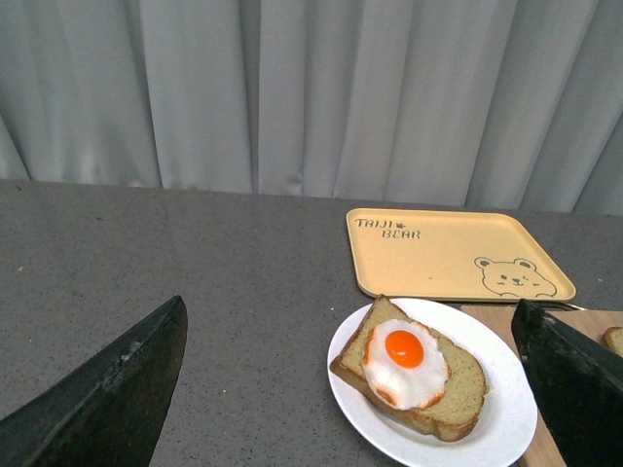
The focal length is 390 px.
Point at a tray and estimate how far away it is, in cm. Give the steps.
Position in the image: (433, 255)
Edge pixels: (352, 252), (550, 259)
Apparent size = √((550 - 352)² + (259 - 252)²) = 198 px
True size ≈ 31.3 cm
Distance = focal length · true size / apparent size = 390 · 31.3 / 198 = 61.7 cm
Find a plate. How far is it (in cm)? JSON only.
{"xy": [502, 433], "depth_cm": 34.5}
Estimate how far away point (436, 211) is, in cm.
70.8
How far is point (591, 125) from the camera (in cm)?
66.8
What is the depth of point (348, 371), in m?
0.370
